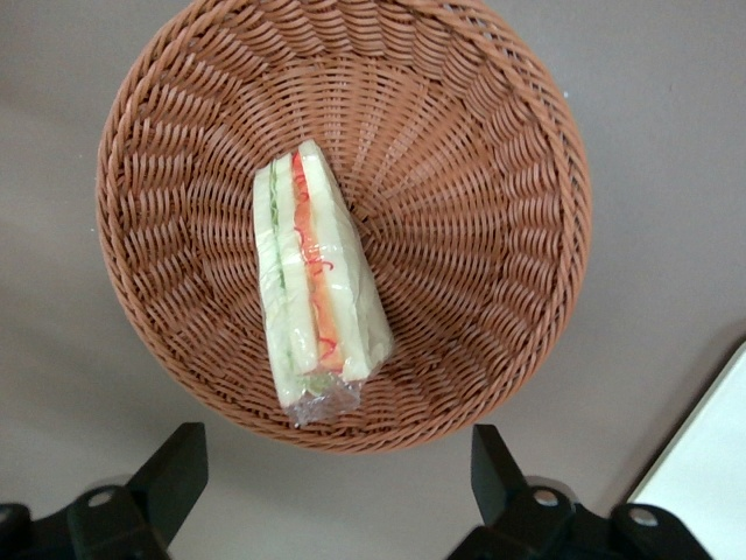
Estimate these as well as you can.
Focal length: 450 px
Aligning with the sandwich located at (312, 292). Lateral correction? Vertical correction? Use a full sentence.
Depth aside, aligning with the sandwich located at (312, 292) needs a move of 1.9cm to the left and 3.8cm up.
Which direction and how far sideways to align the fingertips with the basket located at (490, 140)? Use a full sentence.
Relative to the jaws, the side-to-side position of the basket located at (490, 140) is 8.4cm to the right.
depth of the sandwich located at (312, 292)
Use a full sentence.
Seen from the camera, the sandwich located at (312, 292) lies at a depth of 22.9cm.
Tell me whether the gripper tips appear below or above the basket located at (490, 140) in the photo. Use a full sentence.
In the photo, the gripper tips are below the basket located at (490, 140).
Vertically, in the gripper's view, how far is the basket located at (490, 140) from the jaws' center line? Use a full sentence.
Relative to where the jaws point in the wrist view, the basket located at (490, 140) is 12.2cm up.
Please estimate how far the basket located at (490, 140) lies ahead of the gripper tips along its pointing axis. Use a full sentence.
Depth-wise, along the approach, the basket located at (490, 140) lies in front of the fingers by 13.9cm.
